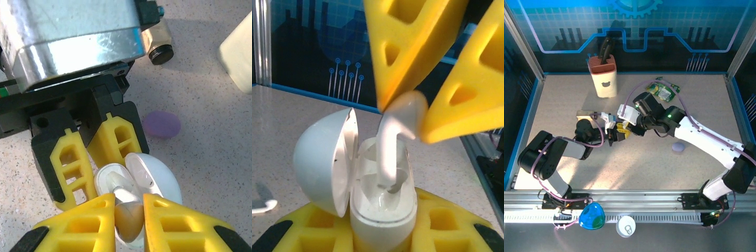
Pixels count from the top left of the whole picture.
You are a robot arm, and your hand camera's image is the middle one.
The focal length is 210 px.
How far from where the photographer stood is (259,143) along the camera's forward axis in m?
0.410

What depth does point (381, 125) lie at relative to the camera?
6.4cm

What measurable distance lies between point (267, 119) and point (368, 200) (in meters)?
0.525

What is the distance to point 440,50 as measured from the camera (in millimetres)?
78

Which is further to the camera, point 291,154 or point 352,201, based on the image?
point 291,154

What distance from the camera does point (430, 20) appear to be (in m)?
0.054

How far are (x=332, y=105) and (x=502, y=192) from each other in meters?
0.520

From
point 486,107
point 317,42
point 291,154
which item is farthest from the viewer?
point 317,42

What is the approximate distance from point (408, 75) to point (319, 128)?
0.105ft

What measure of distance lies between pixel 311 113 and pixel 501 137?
0.472 metres

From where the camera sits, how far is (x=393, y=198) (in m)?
0.061

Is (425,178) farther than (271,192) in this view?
Yes

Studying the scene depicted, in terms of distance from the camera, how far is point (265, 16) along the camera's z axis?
672 mm

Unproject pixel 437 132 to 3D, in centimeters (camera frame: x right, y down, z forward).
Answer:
(1.6, 0.2, 5.7)

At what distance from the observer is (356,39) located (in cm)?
67.4

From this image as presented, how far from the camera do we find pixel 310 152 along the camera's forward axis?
0.060 meters

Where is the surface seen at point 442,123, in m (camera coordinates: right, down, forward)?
(0.017, -0.001, 0.053)
